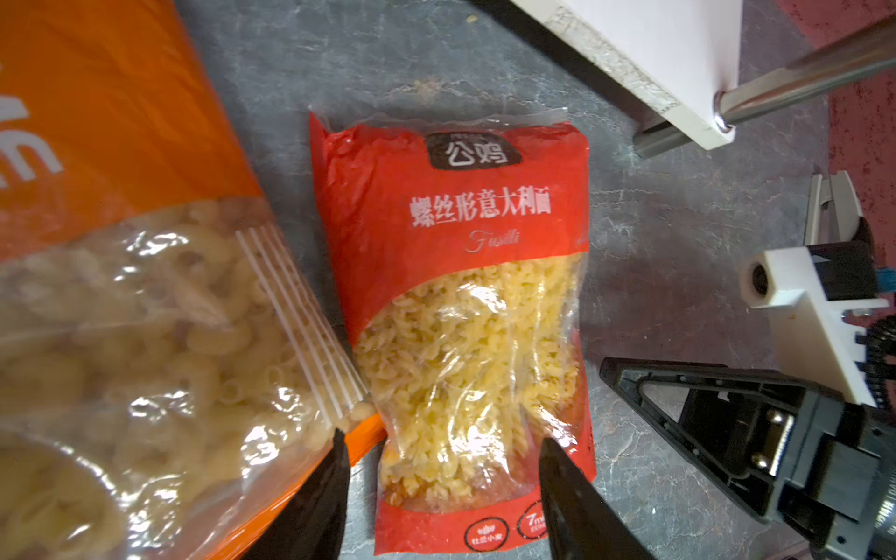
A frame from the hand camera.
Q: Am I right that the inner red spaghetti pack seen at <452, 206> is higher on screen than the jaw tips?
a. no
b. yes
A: b.
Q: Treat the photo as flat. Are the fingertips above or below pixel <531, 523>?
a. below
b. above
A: b.
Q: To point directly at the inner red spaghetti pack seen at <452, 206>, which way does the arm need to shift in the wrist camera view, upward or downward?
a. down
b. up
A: b.
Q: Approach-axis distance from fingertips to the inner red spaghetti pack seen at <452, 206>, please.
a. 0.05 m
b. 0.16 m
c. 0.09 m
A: c.
